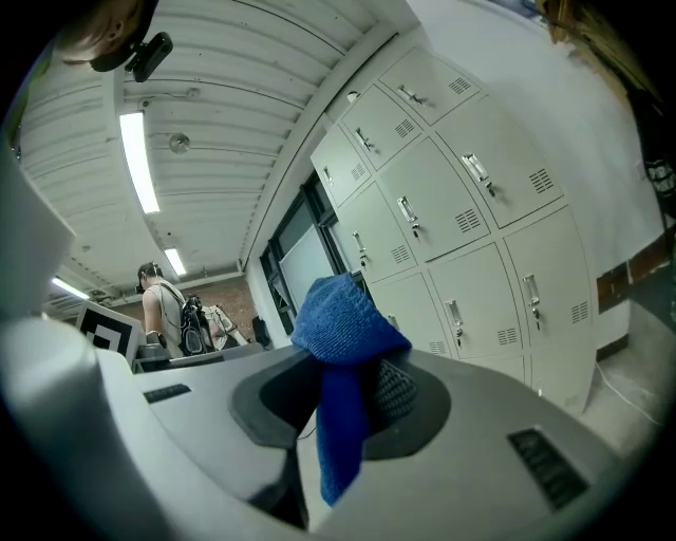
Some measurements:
Of the point at [263, 314] and the blue knitted cloth at [340, 329], the more remote from the camera is the point at [263, 314].
The distance from the camera to the point at [248, 335] is 12.6 feet.
The depth of the point at [258, 249] is 12.0 feet.
The Euclidean distance from the point at [265, 260] to the blue knitted cloth at [340, 329] measures 13.9 feet.
Taking depth into account, the point at [258, 249] and the point at [440, 269] are 13.0 feet apart.
